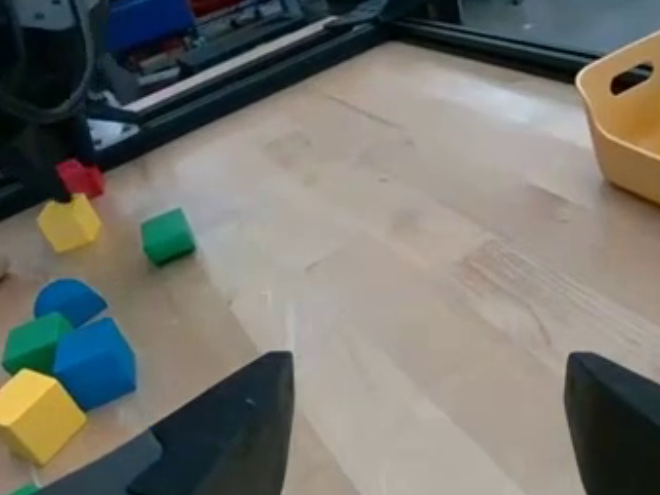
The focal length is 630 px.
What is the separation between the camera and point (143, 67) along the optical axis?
3.52m

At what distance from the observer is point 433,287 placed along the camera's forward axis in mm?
325

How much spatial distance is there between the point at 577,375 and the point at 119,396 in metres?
0.28

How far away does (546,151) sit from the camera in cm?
40.1

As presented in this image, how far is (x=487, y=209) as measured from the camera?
14.46 inches

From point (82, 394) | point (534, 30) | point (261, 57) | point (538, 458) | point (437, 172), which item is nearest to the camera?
point (538, 458)

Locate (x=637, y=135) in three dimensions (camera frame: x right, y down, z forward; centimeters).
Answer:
(18.1, -6.6, 36.3)

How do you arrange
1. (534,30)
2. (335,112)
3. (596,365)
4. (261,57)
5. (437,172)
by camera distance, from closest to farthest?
(596,365) → (437,172) → (335,112) → (261,57) → (534,30)

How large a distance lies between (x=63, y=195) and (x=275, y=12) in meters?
3.30

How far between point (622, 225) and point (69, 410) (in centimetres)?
29.1

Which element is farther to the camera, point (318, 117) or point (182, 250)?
point (318, 117)

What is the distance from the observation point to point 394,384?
0.28 metres

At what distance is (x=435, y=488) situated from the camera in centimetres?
22.9

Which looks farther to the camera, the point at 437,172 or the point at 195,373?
the point at 437,172

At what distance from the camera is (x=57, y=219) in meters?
0.48

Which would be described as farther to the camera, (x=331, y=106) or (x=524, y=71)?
(x=331, y=106)

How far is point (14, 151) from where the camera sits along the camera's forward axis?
0.41 m

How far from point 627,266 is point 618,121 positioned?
0.348 feet

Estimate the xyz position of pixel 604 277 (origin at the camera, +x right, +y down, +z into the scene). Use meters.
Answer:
(0.130, 0.014, 0.291)

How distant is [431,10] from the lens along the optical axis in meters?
0.70

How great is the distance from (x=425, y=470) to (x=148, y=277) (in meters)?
0.25

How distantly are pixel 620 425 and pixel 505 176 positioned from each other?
0.32 meters

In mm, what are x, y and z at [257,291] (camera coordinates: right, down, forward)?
(-41, 25, 369)
